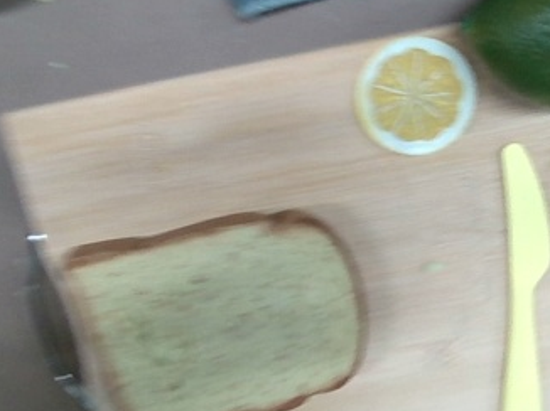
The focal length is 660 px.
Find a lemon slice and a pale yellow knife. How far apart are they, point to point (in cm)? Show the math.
Lemon slice: pixel (415, 91), depth ≈ 32.2 cm
Pale yellow knife: pixel (525, 202), depth ≈ 34.1 cm
Offset across the image ≈ 8.2 cm
Depth offset = 34.1 − 32.2 = 1.9 cm
Straight-line distance = √(offset across the image² + depth offset²) = √(8.2² + 1.9²) = 8.4 cm
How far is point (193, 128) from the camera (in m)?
0.330
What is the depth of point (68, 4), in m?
0.317
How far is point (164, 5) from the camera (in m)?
0.320
